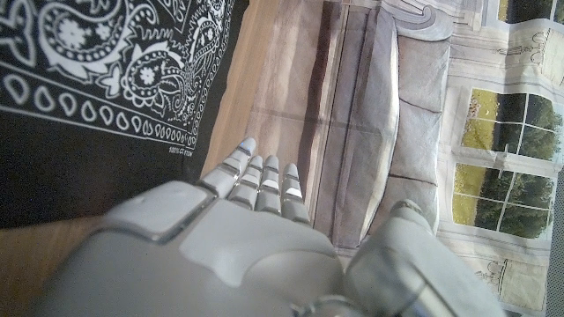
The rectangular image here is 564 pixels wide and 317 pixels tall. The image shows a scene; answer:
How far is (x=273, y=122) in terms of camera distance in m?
0.53

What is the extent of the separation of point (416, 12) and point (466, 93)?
247 mm

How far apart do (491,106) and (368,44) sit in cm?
36.7

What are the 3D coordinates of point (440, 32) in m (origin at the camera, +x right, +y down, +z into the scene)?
(0.432, -0.345, 0.548)

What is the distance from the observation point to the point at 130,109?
13.4cm

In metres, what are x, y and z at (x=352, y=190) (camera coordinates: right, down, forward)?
(0.176, 0.062, 0.520)

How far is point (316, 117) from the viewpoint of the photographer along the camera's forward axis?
0.53m

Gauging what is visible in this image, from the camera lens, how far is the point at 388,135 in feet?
1.65

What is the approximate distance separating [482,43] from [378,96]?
35.0cm

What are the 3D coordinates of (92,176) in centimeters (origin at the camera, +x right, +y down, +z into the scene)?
(-11.8, 0.6, 12.0)

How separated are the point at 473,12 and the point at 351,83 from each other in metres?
0.42

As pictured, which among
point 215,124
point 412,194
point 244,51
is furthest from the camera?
point 412,194

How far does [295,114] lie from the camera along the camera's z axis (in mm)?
529

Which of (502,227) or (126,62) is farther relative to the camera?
(502,227)

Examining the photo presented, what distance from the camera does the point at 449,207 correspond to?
533mm

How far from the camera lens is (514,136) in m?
0.51

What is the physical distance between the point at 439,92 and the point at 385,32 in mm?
218

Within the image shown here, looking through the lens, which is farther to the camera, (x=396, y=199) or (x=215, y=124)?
(x=396, y=199)

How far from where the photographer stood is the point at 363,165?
0.51m

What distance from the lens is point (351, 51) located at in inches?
20.27

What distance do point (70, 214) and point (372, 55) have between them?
59.9 centimetres

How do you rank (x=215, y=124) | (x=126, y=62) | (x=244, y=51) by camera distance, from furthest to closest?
(x=244, y=51), (x=215, y=124), (x=126, y=62)
